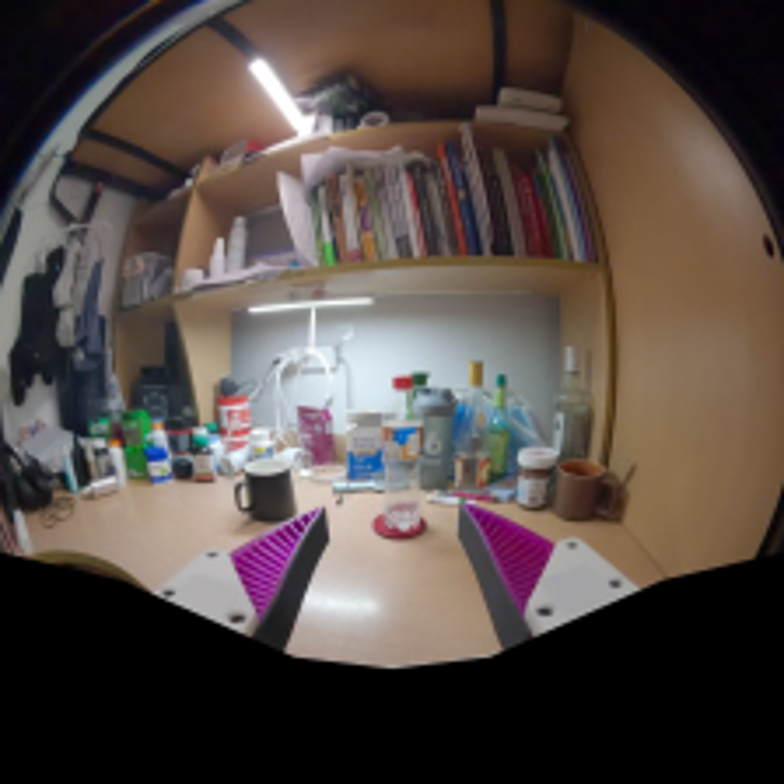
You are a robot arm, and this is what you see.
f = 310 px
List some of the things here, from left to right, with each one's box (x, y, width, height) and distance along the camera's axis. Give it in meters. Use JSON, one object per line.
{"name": "red white container", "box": [217, 396, 35, 56], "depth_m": 0.803}
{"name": "black mug", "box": [234, 458, 64, 64], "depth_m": 0.482}
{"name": "pink pouch", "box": [298, 406, 38, 60], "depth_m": 0.797}
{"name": "book", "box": [326, 175, 24, 87], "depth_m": 0.571}
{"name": "book", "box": [340, 175, 24, 87], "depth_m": 0.560}
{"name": "book", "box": [382, 164, 31, 95], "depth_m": 0.581}
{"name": "gray shaker bottle", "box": [413, 388, 42, 102], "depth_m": 0.629}
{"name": "book", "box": [424, 164, 28, 92], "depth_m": 0.557}
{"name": "book", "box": [444, 144, 39, 112], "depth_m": 0.515}
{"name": "book", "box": [462, 122, 32, 134], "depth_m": 0.504}
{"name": "book", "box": [476, 150, 35, 106], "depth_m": 0.525}
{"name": "green glass bottle", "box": [486, 374, 25, 106], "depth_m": 0.655}
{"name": "book", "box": [494, 147, 31, 109], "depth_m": 0.494}
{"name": "brown mug", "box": [553, 458, 70, 64], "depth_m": 0.441}
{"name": "clear glass bottle", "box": [553, 346, 39, 116], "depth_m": 0.574}

